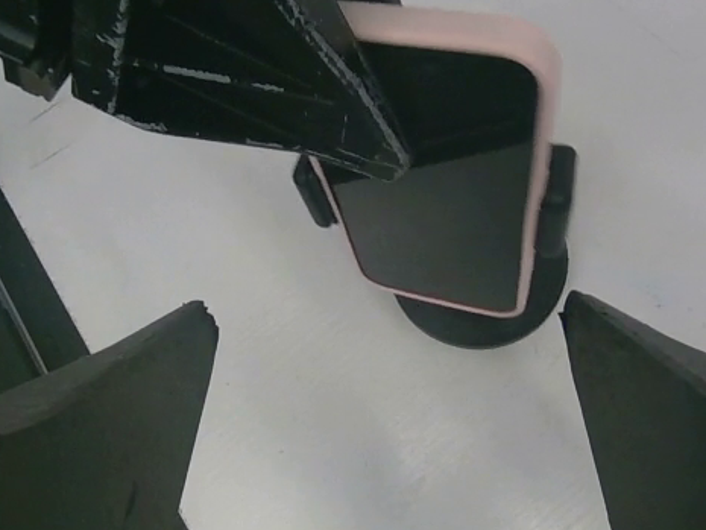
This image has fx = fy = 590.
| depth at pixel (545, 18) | 426 mm. |
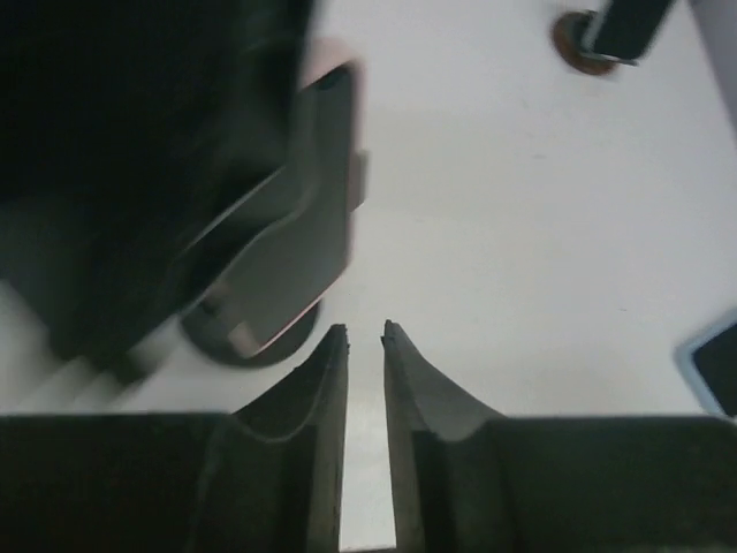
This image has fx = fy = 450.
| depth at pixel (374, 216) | 399 mm. |
